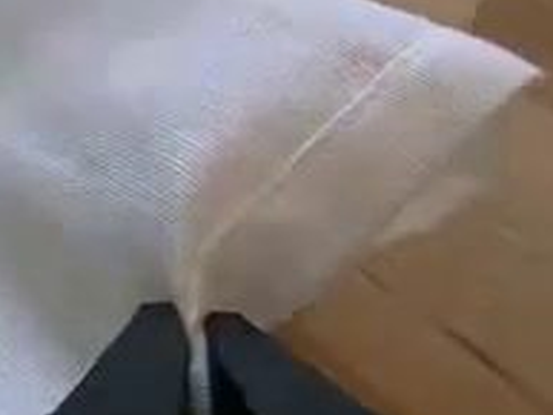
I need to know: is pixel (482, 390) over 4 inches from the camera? Yes
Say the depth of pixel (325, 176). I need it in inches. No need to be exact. 6 inches
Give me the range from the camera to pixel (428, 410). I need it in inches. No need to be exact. 7 inches
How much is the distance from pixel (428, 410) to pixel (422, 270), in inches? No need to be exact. 1 inch
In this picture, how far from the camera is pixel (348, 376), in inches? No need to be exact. 7 inches
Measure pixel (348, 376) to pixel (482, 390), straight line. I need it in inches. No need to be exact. 1 inch
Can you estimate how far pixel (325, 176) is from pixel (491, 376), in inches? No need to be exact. 2 inches
